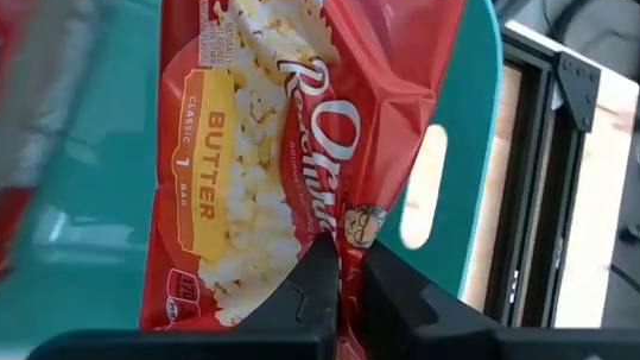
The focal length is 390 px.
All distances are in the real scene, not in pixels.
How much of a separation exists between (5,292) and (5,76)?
0.112 m

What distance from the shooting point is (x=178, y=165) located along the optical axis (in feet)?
0.408

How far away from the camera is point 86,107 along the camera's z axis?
208mm

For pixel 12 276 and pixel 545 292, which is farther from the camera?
pixel 545 292

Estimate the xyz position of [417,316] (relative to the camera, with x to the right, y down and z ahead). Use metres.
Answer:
(0.016, 0.022, 0.063)

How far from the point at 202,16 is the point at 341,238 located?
83 millimetres

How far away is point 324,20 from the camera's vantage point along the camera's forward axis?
100 millimetres

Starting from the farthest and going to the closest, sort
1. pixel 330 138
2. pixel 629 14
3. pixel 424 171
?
1. pixel 629 14
2. pixel 424 171
3. pixel 330 138

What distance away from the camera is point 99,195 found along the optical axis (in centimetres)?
21.2

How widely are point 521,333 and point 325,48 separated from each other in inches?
3.27

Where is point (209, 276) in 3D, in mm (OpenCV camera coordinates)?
(-35, 30, 121)

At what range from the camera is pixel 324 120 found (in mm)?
98

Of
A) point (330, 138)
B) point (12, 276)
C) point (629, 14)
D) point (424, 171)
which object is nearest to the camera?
point (330, 138)

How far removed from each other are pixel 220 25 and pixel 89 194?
0.144m

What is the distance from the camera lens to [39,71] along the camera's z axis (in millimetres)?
198

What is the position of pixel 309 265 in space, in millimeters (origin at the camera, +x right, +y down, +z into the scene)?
(-2, 18, 82)

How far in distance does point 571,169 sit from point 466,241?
0.248m

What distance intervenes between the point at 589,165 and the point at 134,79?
1.363ft

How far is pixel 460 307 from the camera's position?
66 millimetres

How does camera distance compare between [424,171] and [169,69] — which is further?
[424,171]

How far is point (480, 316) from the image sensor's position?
0.064 metres

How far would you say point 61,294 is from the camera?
205 mm
